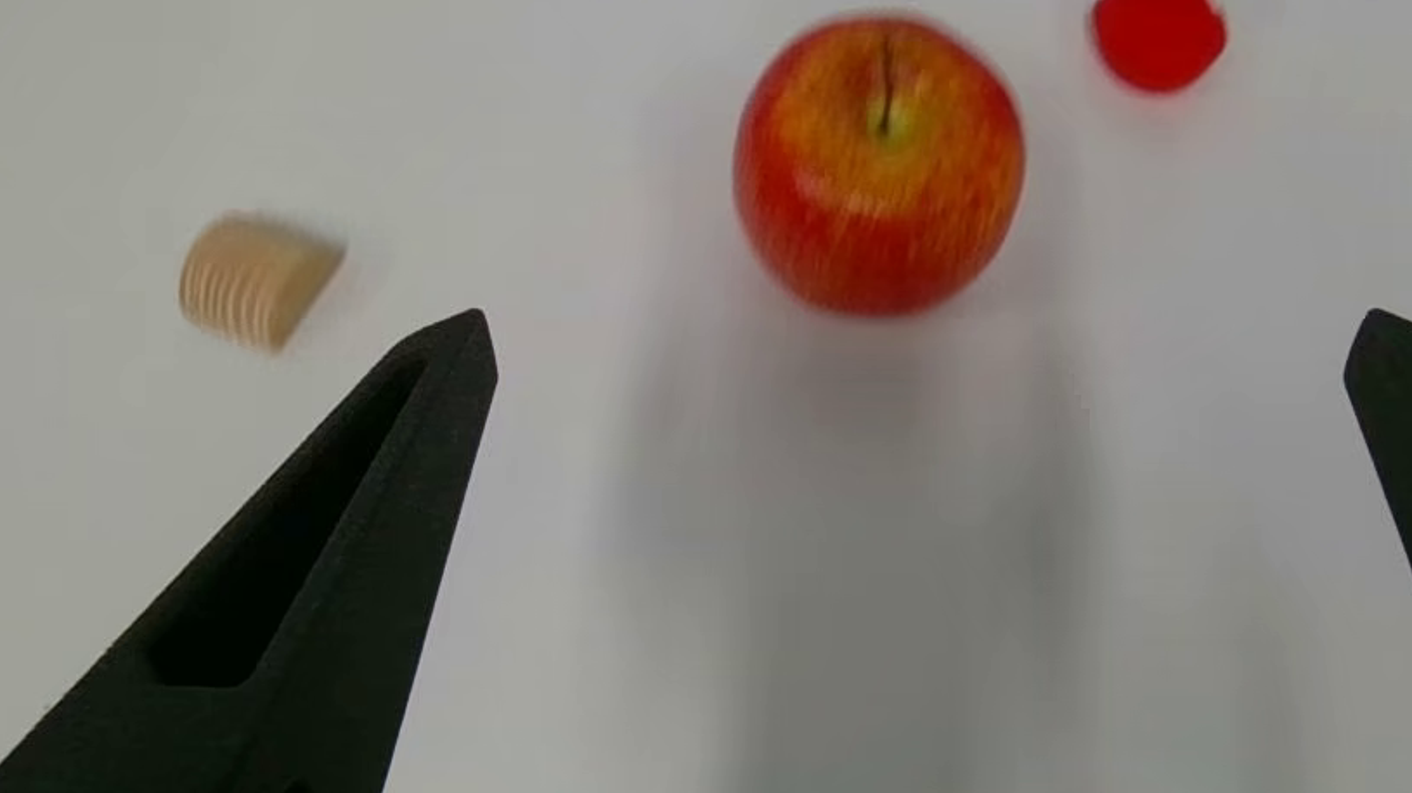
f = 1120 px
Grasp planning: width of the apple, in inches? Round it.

3 inches.

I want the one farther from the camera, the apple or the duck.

The duck.

